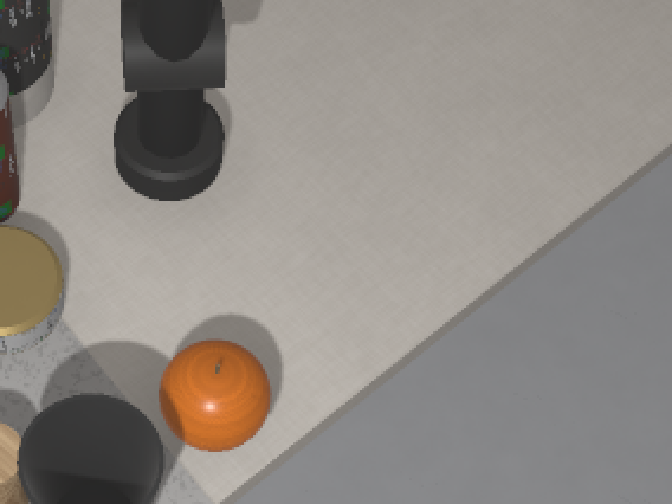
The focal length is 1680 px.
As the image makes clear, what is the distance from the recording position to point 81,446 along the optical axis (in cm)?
103.5

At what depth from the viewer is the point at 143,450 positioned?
39.86 inches

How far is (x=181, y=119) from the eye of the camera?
44.60 inches

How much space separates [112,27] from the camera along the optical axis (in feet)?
4.149

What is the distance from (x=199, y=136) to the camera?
117.6 centimetres

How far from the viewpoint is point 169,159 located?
1.169 m
